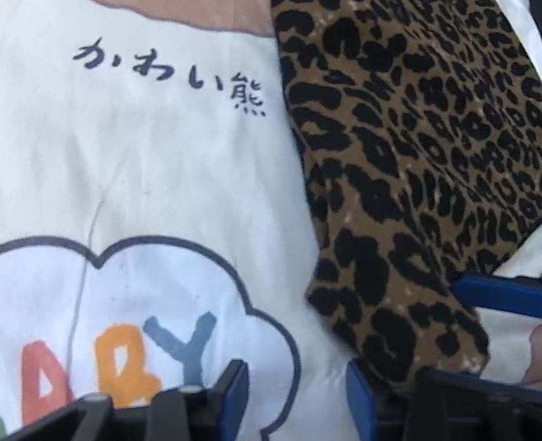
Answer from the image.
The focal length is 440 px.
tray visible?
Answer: no
Give the pixel coordinates of the leopard-print garment.
Answer: (406, 91)
What is the depth value of the white bear-print sheet at (10, 149)? No need to be exact.
Answer: 15 centimeters
